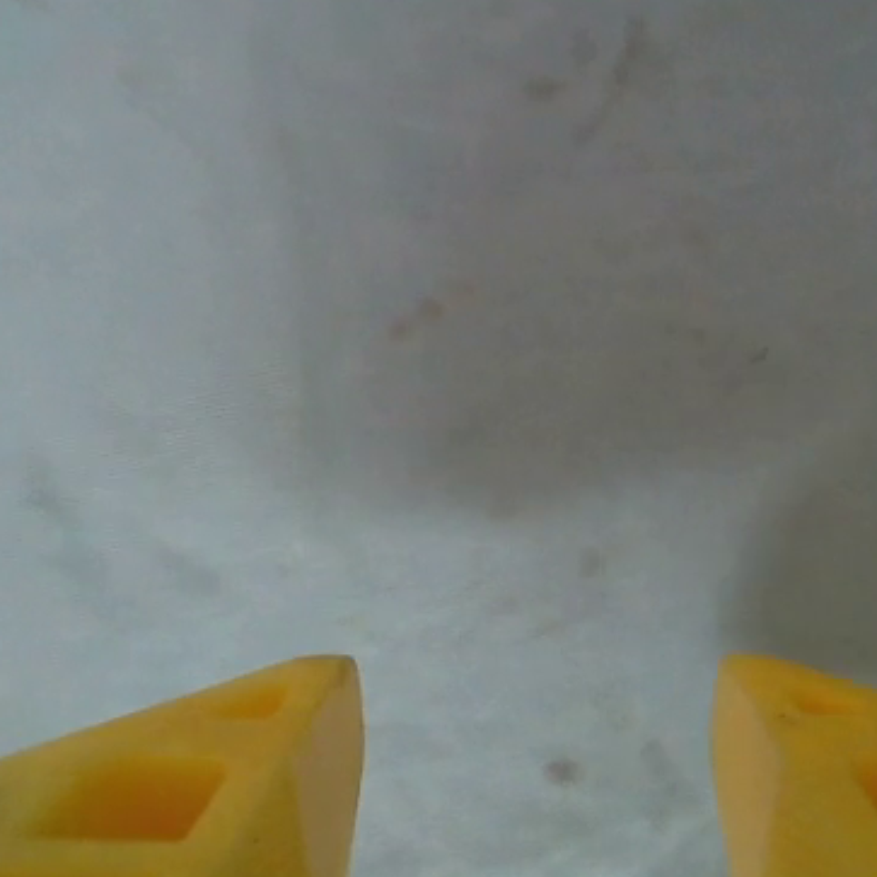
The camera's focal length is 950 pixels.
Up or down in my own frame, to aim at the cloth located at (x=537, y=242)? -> The gripper, to aim squarely at the cloth located at (x=537, y=242), must move in the image up.
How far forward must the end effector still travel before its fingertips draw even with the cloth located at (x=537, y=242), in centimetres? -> The approach depth from the fingertips to the cloth located at (x=537, y=242) is about 2.6 cm.
